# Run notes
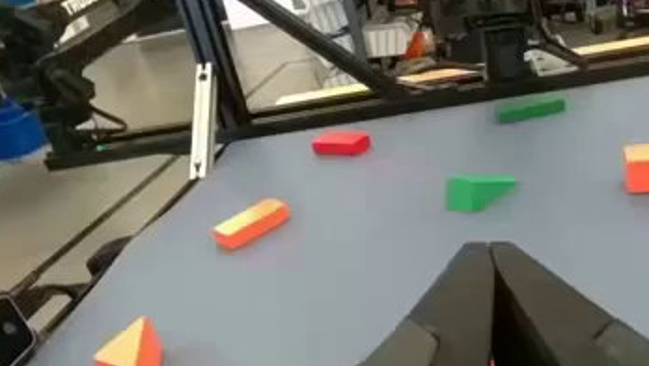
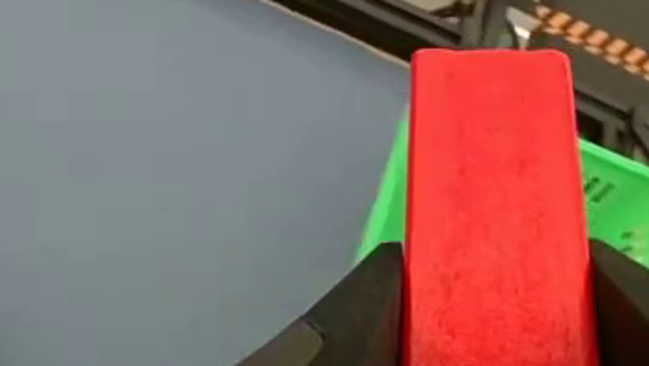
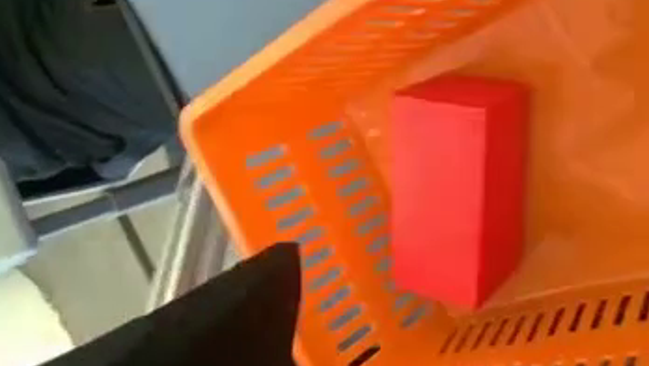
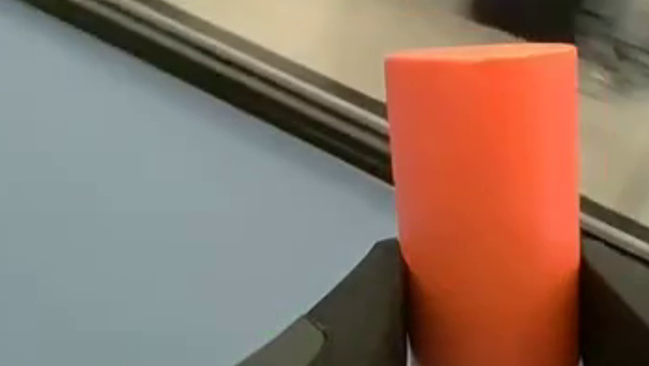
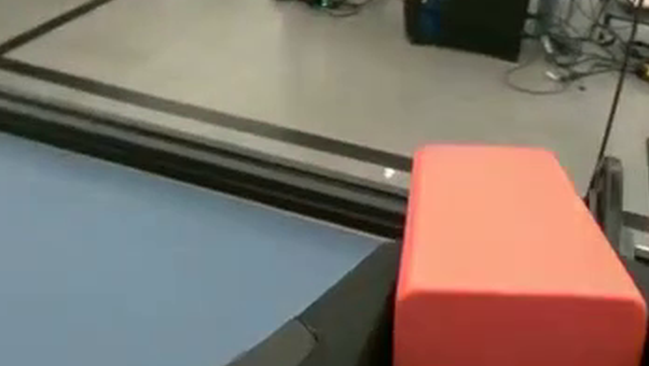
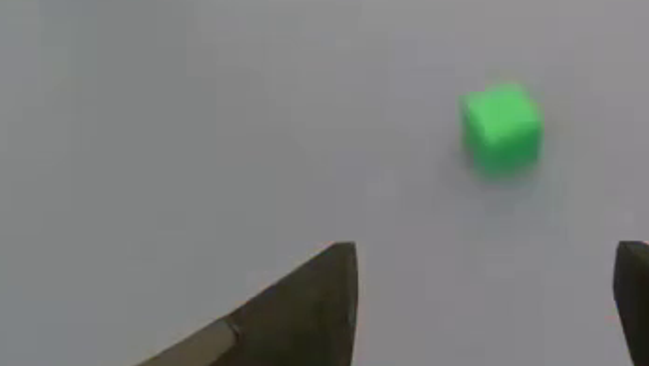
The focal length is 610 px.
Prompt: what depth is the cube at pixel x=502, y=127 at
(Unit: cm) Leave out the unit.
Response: 27.9

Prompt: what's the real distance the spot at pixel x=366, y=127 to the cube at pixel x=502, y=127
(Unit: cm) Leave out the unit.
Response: 8.0

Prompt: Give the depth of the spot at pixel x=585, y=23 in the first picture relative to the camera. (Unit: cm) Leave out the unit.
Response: 365.3

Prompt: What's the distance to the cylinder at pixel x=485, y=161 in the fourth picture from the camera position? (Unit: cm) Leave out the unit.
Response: 8.2

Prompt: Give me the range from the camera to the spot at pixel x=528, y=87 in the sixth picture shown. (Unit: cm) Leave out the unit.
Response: 32.8

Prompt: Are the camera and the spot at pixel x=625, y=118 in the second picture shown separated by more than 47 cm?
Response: nope

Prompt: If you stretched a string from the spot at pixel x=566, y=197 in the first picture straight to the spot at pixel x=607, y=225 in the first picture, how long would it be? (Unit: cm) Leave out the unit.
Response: 5.3

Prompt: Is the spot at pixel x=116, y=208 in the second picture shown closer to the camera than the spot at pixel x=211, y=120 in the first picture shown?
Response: yep

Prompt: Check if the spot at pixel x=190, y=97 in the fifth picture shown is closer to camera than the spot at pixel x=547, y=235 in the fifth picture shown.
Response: nope

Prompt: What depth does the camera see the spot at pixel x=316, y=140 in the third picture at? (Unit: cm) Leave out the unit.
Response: 21.2

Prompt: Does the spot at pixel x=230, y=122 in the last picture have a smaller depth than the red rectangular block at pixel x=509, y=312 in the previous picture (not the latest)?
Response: nope

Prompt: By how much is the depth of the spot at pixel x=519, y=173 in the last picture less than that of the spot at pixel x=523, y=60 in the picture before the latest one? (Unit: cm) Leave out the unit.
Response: 198.0

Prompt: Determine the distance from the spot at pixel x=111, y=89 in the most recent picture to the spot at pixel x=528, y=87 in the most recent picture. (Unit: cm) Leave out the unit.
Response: 24.3

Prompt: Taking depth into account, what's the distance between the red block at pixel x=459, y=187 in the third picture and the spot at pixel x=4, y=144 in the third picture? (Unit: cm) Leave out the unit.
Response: 64.9

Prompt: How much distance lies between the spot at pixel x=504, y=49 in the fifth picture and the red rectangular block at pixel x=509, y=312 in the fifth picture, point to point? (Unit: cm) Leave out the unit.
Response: 238.9

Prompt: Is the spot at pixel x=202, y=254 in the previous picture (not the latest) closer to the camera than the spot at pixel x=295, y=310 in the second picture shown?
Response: nope

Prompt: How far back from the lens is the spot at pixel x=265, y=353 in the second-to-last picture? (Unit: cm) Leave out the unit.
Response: 6.8

